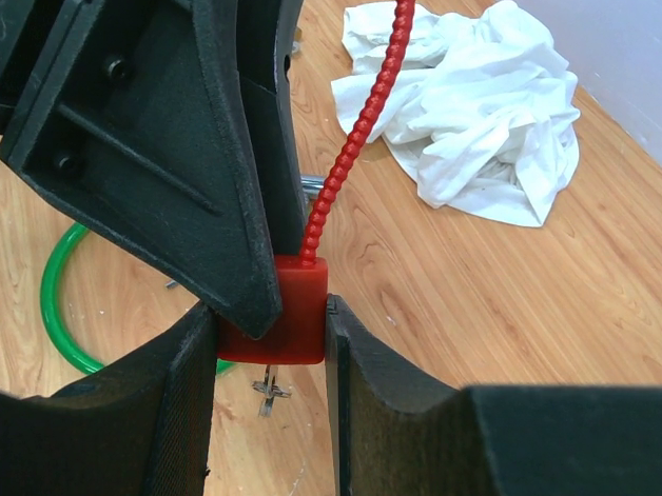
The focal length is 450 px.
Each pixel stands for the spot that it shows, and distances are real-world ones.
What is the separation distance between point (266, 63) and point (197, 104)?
37mm

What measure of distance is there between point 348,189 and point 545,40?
0.760ft

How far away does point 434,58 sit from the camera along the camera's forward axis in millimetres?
450

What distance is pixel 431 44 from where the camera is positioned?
442mm

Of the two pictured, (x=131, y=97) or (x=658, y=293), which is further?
(x=658, y=293)

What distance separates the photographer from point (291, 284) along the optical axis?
5.15 inches

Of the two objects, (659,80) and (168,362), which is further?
(659,80)

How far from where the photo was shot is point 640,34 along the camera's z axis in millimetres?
482

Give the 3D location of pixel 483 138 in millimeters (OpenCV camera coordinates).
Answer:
(125, -91, 388)

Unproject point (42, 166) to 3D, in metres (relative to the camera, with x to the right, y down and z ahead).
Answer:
(-0.077, -0.022, 0.115)

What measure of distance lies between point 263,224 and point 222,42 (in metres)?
0.046

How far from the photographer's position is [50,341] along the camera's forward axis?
0.325 meters

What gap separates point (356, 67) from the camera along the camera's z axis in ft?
1.615

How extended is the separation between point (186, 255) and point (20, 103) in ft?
0.187

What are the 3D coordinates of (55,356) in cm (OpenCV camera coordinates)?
(-20.6, 8.1, 32.0)

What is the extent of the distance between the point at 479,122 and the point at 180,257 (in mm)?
332

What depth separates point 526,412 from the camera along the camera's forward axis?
3.4 cm

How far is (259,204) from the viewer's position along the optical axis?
0.120m

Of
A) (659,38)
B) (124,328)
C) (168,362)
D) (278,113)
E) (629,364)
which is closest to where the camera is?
(168,362)

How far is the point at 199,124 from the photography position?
11.4 centimetres

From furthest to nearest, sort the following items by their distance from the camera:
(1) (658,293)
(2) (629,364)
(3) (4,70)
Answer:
(1) (658,293), (2) (629,364), (3) (4,70)

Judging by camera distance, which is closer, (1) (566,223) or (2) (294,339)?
(2) (294,339)

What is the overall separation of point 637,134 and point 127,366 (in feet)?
1.920
